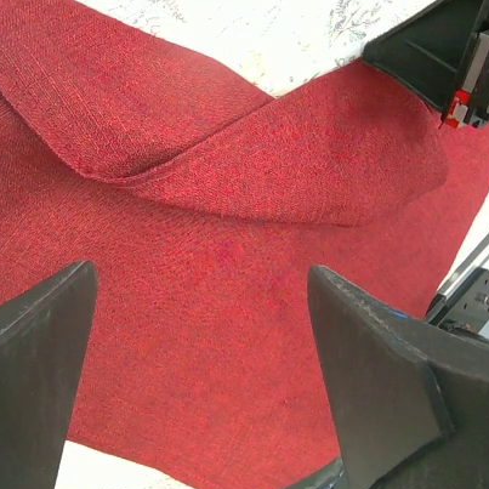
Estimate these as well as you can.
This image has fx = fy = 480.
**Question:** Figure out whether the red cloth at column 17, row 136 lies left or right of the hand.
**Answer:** left

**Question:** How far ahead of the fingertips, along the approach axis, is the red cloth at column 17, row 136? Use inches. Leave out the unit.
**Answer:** 3.0

